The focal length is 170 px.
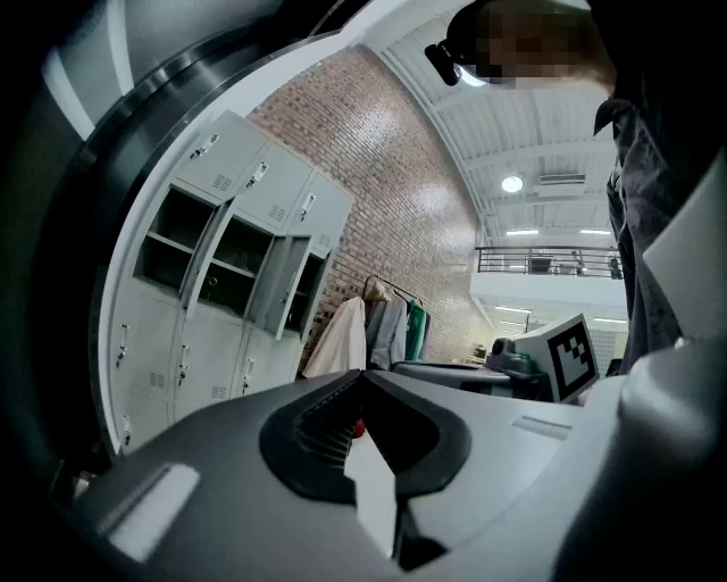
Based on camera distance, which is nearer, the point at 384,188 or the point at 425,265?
the point at 384,188

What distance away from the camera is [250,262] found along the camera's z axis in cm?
72.1

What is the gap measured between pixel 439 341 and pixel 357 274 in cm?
240.6

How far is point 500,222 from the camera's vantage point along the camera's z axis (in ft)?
15.03

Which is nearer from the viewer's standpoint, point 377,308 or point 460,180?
point 377,308

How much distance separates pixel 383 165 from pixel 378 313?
166.9cm

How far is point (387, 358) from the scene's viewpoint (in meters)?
1.36

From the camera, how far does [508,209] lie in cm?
402.5

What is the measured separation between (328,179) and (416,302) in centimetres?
146.0

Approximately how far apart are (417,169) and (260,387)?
3.03 meters

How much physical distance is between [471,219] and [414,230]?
3.32m

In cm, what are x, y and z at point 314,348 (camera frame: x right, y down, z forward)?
(-42.2, 50.3, 136.8)

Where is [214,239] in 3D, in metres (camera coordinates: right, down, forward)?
(-0.448, -0.148, 0.405)

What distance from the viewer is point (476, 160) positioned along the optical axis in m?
3.23

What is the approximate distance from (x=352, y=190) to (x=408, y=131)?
69.84 inches

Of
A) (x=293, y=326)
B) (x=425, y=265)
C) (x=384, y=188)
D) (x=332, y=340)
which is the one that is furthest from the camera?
(x=425, y=265)

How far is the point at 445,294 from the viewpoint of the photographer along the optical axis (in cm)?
310.8

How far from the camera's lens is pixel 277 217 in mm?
726

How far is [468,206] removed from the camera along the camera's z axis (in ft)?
12.99

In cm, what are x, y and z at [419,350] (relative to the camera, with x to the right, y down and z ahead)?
(56.7, 63.6, 165.4)

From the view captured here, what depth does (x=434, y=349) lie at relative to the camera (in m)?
2.99

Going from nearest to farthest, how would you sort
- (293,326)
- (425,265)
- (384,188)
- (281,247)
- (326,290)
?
(281,247)
(293,326)
(326,290)
(384,188)
(425,265)

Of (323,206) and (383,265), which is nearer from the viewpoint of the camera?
(323,206)
